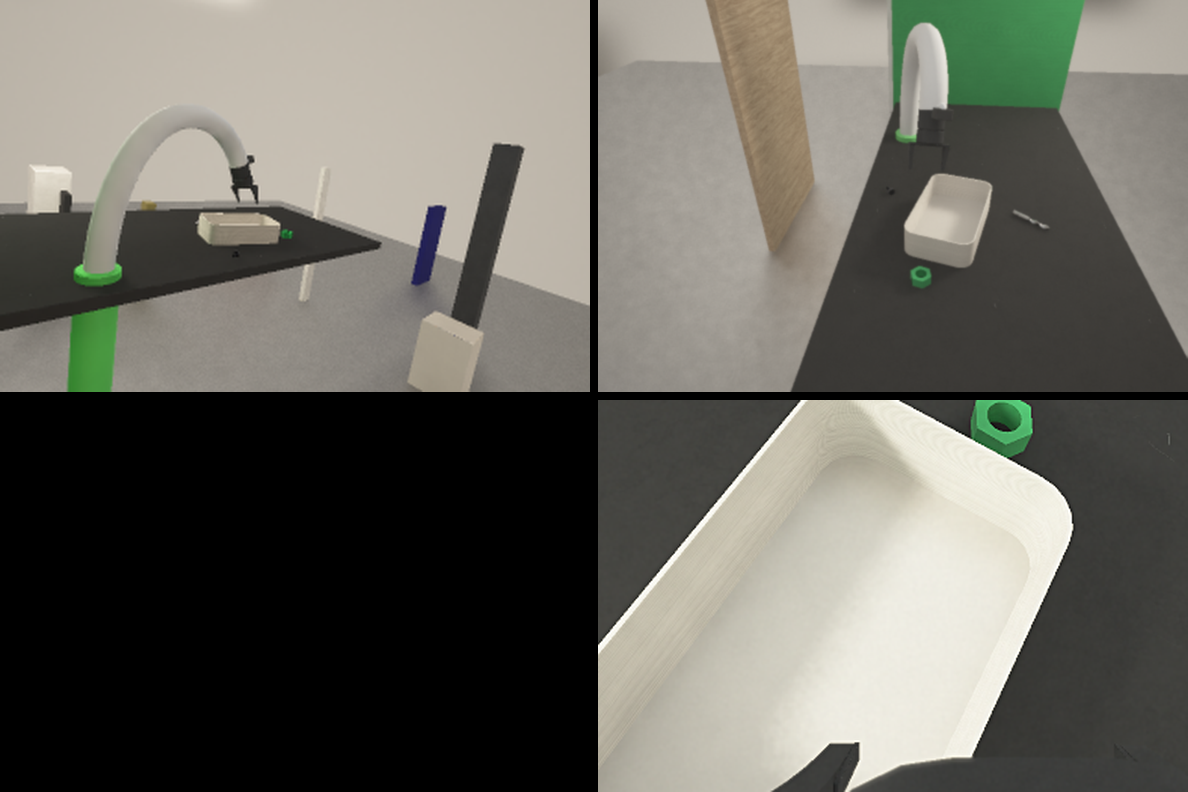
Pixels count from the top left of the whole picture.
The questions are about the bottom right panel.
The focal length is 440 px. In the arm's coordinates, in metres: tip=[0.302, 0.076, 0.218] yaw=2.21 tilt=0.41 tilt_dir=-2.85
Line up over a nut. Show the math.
Nut: at (1006, 415)
Spot straight below the gripper: (933, 741)
Gap right in the picture ~ 0.048 m
Gap up in the picture ~ 0.222 m
Picture right, in the arm's axes = (cos(yaw), sin(yaw)) = (cos(2.21), sin(2.21)) = (-0.597, 0.803)
Picture up, in the arm's axes = (-sin(yaw), cos(yaw)) = (-0.803, -0.597)
Move = gap right * picture right + gap up * picture up = 0.048 * (-0.597, 0.803) + 0.222 * (-0.803, -0.597) = (-0.207, -0.094) m
Target = tip + move = (0.302, 0.076) + (-0.207, -0.094) = (0.095, -0.018) m
Length of the move = sqrt((-0.207)**2 + (-0.094)**2) = 0.227 m
Lined up to begin with (within 0.02 m)? 0.227 >= 0.02, so no
